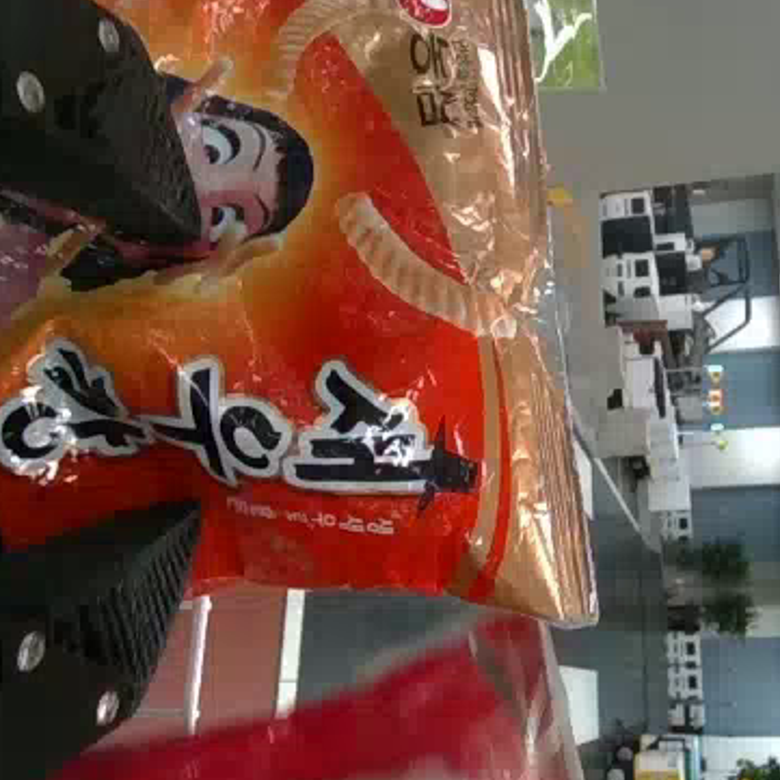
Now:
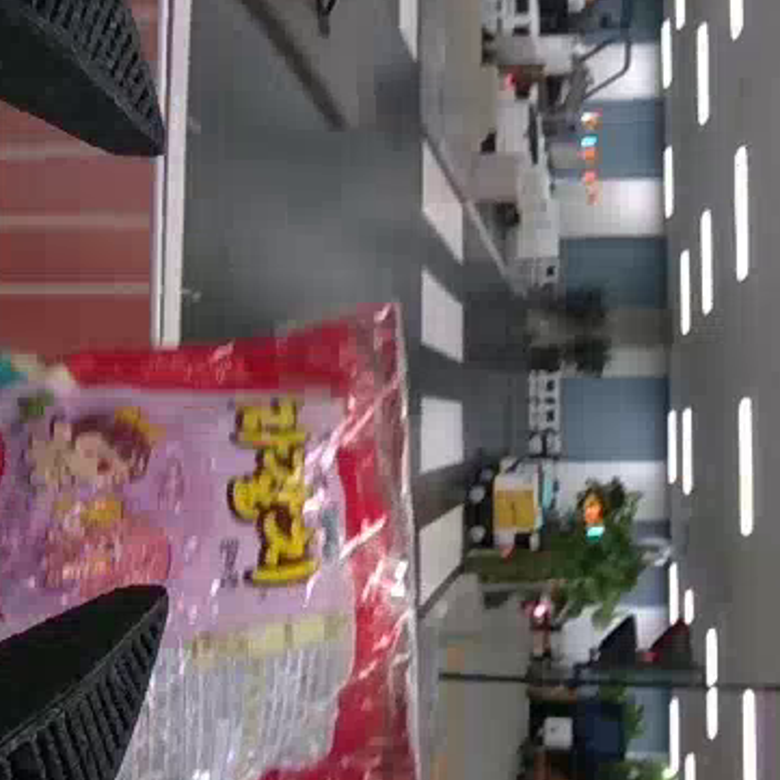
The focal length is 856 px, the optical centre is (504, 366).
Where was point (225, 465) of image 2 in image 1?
out of view
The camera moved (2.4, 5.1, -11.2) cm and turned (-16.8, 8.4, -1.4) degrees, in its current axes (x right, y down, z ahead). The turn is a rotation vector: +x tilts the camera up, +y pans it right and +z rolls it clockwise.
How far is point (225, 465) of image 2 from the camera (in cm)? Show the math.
Match in image 1: out of view, so can't triangulate
Depth ~ 24.2 cm
